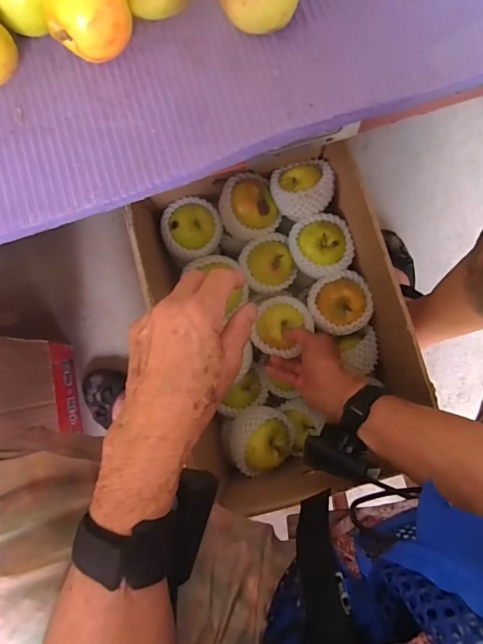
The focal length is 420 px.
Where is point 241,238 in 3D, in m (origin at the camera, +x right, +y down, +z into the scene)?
(0.001, -0.114, 0.572)

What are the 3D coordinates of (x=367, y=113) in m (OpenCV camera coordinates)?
(0.089, -0.147, 0.290)

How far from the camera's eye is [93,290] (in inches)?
28.71

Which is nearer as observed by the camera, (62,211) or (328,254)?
(62,211)

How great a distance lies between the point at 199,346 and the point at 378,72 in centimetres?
23.4

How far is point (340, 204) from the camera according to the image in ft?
1.826

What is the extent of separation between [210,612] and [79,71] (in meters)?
0.412

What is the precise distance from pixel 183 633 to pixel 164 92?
1.261ft

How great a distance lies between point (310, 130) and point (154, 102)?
119 millimetres

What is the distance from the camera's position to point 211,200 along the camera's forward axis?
1.911ft

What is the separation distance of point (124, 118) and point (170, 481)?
0.257 meters

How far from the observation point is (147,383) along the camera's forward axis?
269mm

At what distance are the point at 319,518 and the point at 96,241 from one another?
1.867ft

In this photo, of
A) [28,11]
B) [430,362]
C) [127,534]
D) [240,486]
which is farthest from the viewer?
[430,362]

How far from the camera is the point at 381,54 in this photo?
299 mm

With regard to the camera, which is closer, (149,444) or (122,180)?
(149,444)

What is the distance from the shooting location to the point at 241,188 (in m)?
0.548

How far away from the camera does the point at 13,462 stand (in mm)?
311

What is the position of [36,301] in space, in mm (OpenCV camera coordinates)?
(-341, -35, 721)

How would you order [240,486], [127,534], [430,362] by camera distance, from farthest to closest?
[430,362] → [240,486] → [127,534]

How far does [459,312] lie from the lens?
19.21 inches

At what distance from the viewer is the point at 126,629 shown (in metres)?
0.243

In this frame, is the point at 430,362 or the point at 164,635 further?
the point at 430,362
